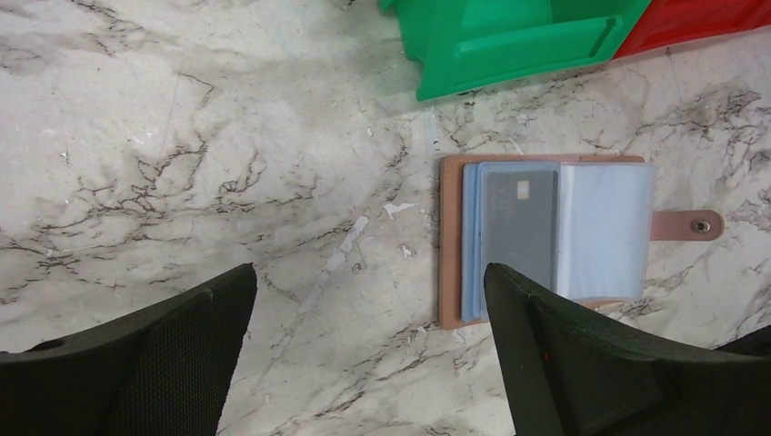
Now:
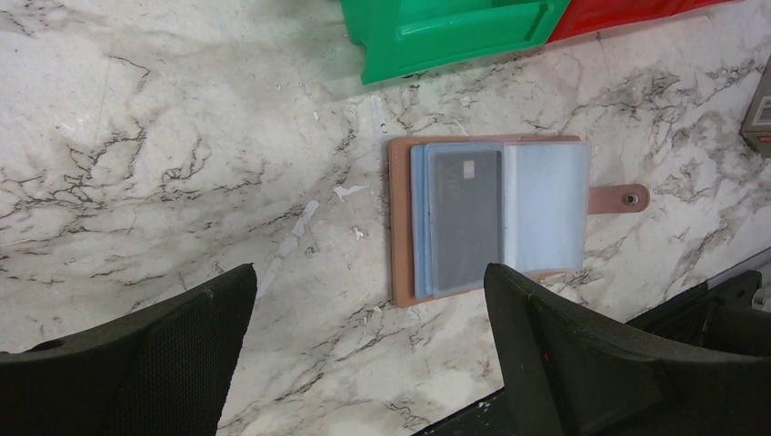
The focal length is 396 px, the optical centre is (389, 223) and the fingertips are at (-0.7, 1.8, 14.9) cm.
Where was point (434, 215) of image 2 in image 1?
[484, 236]
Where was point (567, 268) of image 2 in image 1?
[625, 297]
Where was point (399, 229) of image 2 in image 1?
[448, 249]
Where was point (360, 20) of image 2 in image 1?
[417, 37]
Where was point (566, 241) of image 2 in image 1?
[625, 267]
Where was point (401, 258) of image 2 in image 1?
[448, 278]
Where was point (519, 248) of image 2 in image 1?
[573, 273]
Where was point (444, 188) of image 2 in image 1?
[496, 209]
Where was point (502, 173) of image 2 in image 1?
[558, 194]
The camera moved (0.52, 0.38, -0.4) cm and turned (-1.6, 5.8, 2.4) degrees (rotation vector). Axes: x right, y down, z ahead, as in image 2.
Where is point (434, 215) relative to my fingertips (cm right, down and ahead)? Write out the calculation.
Same point in image 1: (484, 236)
Lens distortion: small
Corrected for the turn = (484, 236) rotated by (1.6, -5.8, -2.4) degrees = (443, 222)
Shift in x = 443 − 434 = 9 px, too small to triangulate
Estimated depth ≈ 24.0 cm
Right of the camera = (x − centre x) × depth / focal length = (434 − 389) × 24.0 / 396 = 2.7 cm
Down from the camera = (y − centre y) × depth / focal length = (215 − 223) × 24.0 / 396 = -0.5 cm
From the fingertips = (right, down, depth) − fingertips = (2.7, -0.5, 24.0) − (-0.7, 1.8, 14.9) = (3.4, -2.3, 9.1) cm
Between the fingers? no
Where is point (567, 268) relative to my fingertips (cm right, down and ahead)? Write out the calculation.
Same point in image 1: (625, 297)
Lens distortion: small
Corrected for the turn = (625, 297) rotated by (1.6, -5.8, -2.4) degrees = (575, 273)
Shift in x = 575 − 567 = 8 px, too small to triangulate
Estimated depth ≈ 28.4 cm
Right of the camera ≈ 12.9 cm
Down from the camera ≈ 3.3 cm
From the fingertips = (right, down, depth) − fingertips = (12.9, 3.3, 28.4) − (-0.7, 1.8, 14.9) = (13.6, 1.5, 13.5) cm
Between the fingers? no
